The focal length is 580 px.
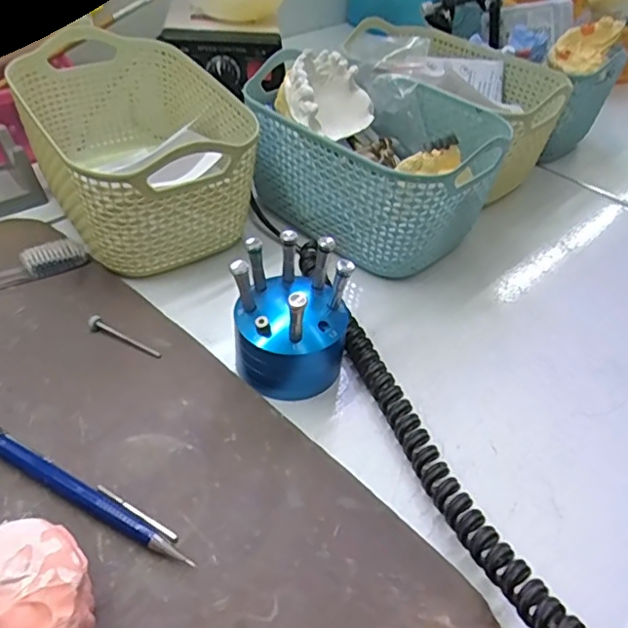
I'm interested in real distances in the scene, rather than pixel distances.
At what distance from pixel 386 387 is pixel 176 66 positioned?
0.912 ft

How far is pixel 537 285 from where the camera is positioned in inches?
15.11

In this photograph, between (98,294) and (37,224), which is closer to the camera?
(98,294)

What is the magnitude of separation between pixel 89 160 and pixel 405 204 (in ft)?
0.840

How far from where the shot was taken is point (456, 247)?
403 mm

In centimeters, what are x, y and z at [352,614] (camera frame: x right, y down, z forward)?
(1.5, 11.8, 22.7)

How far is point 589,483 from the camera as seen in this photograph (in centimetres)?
28.3

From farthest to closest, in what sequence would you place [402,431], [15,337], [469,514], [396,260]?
[396,260]
[15,337]
[402,431]
[469,514]

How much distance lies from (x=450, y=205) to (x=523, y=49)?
24.1 cm

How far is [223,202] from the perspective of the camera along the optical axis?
351 mm

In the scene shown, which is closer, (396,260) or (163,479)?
(163,479)

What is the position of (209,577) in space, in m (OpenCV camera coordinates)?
(-0.042, 0.106, 0.233)

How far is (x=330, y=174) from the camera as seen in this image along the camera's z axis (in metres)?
0.355

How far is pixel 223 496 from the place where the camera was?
0.854 feet

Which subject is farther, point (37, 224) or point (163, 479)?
point (37, 224)

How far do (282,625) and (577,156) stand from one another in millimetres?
497

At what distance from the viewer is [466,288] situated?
38.0 centimetres

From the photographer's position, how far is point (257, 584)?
232 mm

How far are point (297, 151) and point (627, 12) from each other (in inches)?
18.78

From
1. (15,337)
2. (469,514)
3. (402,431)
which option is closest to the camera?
(469,514)

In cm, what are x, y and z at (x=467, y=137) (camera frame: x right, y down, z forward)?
(10.6, -12.1, 40.1)

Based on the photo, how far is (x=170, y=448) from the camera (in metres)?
0.275

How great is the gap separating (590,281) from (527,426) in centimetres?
13.7
